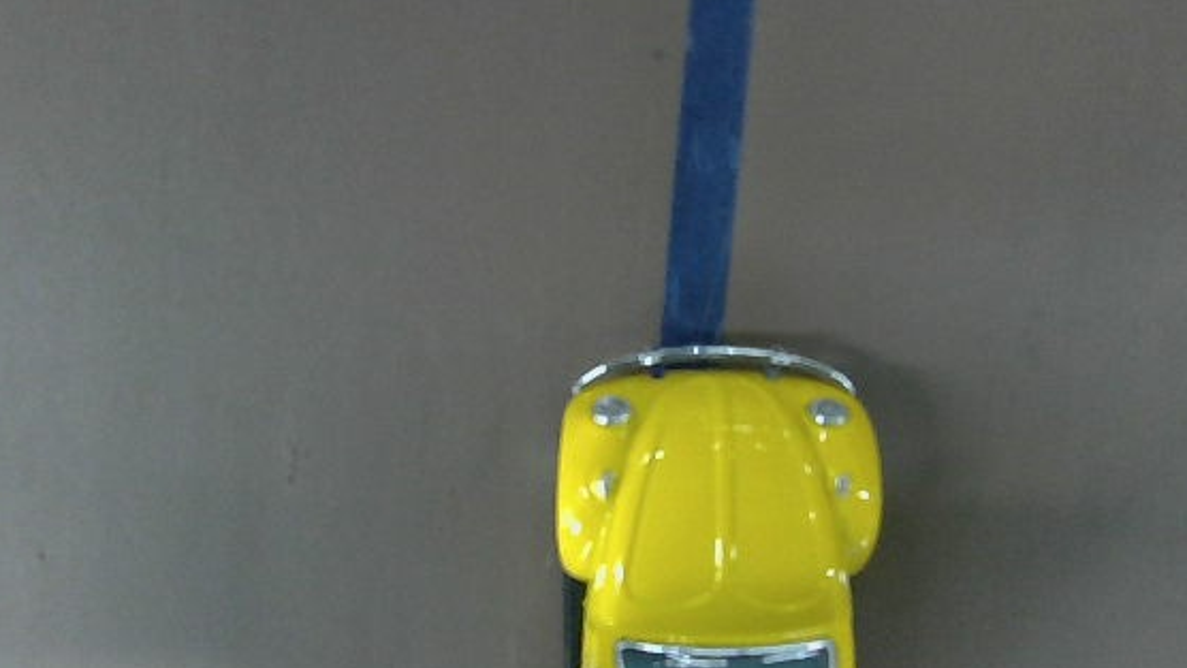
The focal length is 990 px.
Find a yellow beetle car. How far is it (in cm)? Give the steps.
Location: (718, 466)
Opposite edges: (583, 624), (850, 624)
Size in the image = 850 - 583 = 267 px
Real size ≈ 3.7 cm
Distance from the camera = focal length · real size / size in the image = 990 · 3.7 / 267 = 13.7 cm
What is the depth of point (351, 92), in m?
0.151
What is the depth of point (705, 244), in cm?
15.6
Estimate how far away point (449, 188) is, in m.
0.153
